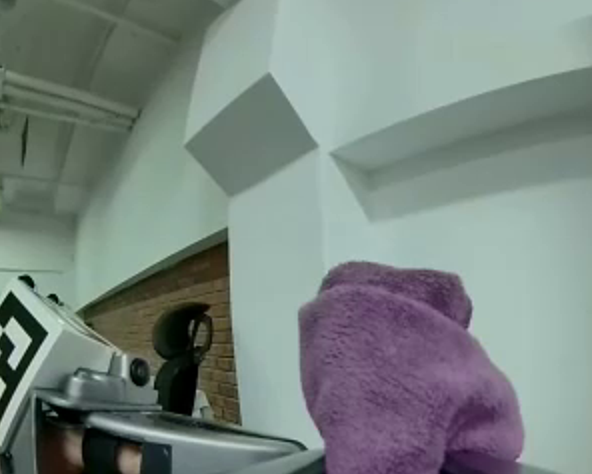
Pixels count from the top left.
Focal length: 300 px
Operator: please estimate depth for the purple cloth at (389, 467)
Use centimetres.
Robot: 6.1 centimetres
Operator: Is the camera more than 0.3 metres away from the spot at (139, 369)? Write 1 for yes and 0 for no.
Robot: 0
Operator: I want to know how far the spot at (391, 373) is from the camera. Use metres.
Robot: 0.075 metres
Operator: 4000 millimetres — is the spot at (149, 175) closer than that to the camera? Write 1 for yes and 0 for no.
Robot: 1
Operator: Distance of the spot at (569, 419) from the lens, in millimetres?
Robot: 357 millimetres
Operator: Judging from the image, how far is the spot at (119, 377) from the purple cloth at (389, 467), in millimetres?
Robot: 178 millimetres
